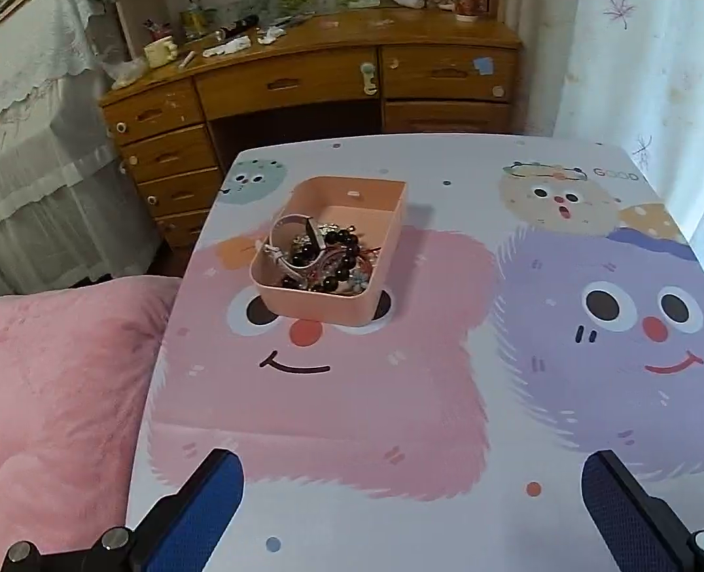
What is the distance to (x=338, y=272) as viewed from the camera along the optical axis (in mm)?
403

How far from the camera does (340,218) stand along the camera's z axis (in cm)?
49.4

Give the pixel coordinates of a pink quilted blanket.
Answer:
[18, 394]

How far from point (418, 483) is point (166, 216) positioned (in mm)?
1324

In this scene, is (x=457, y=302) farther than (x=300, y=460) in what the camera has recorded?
Yes

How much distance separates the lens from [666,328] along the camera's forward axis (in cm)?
33.5

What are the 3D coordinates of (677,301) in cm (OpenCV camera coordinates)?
(37.2, 0.5, 35.5)

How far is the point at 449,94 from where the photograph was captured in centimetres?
93.5

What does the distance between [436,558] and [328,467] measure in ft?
0.373

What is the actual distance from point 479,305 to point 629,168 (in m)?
0.415

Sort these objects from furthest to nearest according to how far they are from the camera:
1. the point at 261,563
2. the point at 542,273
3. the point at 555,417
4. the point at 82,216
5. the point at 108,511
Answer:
the point at 82,216 → the point at 108,511 → the point at 542,273 → the point at 555,417 → the point at 261,563

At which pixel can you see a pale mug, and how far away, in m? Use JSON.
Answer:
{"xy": [160, 52], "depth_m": 0.979}

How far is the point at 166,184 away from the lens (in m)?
1.213

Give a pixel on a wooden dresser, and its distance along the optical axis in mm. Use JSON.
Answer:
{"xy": [313, 86], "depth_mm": 955}

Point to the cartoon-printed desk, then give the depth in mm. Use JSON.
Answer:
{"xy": [450, 551], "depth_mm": 246}

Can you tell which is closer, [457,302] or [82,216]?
[457,302]

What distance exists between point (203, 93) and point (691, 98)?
1.081m

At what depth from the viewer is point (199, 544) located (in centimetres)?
7.8

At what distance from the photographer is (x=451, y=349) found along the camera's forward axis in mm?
360

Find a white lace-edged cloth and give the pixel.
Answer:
(12, 152)

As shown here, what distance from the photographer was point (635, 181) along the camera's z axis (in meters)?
0.503

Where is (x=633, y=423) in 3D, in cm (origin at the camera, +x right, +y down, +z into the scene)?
(24.9, 11.8, 28.0)

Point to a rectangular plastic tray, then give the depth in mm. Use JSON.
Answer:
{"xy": [339, 303], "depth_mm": 364}
